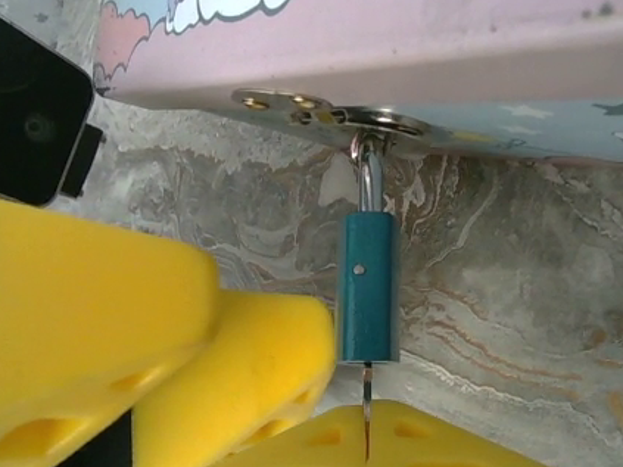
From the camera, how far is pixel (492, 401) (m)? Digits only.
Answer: 0.129
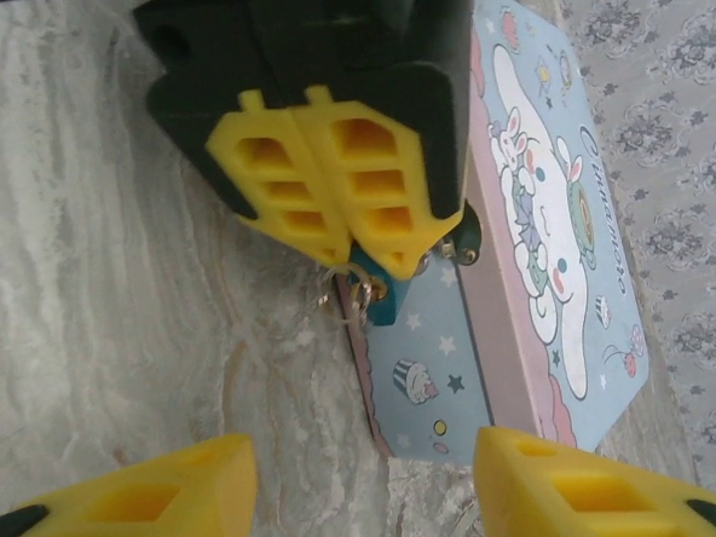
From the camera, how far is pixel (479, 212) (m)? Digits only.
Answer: 0.144
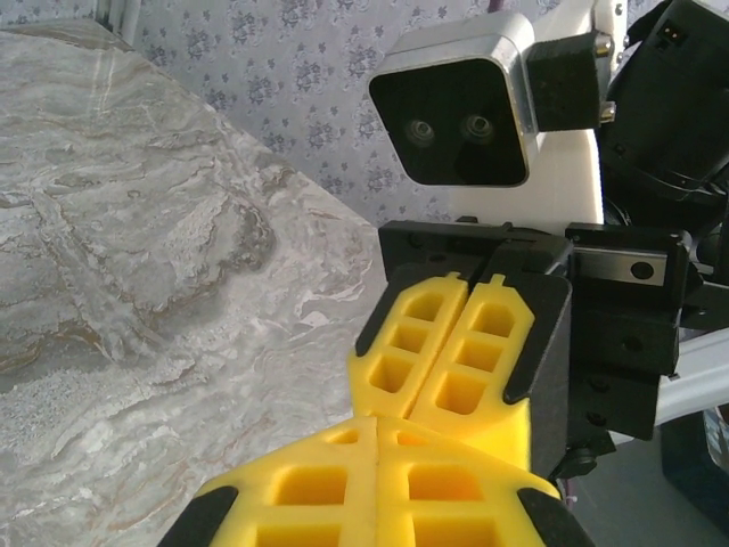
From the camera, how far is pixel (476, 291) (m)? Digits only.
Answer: 0.128
